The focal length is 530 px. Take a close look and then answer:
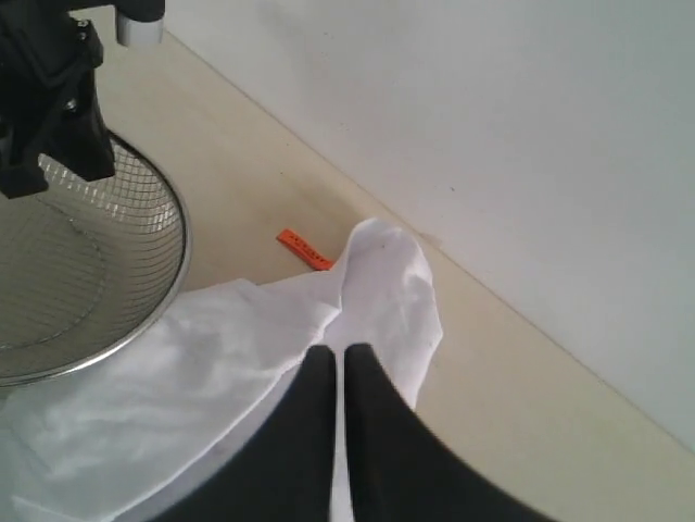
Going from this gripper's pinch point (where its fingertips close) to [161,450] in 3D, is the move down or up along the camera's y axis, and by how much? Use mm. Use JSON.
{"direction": "down", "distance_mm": 95}

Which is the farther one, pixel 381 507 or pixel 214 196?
pixel 214 196

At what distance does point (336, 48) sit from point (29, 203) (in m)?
0.268

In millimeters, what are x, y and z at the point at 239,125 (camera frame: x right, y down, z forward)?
(-104, -109, 523)

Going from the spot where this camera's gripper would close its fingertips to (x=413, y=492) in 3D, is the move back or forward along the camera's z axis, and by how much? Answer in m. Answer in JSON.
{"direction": "back", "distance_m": 0.055}

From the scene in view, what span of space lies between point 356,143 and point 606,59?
0.737 feet

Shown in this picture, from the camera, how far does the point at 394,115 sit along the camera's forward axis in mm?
460

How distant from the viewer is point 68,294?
36.0 cm

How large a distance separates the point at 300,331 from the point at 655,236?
0.264 meters

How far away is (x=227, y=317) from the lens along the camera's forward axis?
39.1 cm

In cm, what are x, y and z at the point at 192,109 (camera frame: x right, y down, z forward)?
(-14.6, -12.3, 51.4)

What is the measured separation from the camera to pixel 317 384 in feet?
0.312

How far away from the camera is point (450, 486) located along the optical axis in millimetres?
67

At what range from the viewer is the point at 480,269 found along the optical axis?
0.494m

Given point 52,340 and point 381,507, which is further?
point 52,340

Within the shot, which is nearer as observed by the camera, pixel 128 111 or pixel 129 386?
pixel 129 386

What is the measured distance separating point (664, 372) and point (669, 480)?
0.090m

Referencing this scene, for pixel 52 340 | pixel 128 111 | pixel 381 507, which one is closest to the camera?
pixel 381 507

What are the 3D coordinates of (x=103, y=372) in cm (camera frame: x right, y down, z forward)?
(-15.2, 8.4, 33.8)

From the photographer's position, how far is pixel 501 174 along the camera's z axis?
0.428 meters

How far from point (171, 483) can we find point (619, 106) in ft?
1.189

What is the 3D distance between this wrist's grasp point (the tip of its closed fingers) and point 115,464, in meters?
0.250

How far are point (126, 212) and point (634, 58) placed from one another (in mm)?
368

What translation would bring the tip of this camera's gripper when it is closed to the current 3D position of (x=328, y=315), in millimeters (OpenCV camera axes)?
(-13, 30, 303)

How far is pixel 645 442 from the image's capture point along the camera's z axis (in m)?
0.458

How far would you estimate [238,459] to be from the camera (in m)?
0.073

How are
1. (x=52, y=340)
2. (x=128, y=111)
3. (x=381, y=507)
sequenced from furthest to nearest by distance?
(x=128, y=111) → (x=52, y=340) → (x=381, y=507)
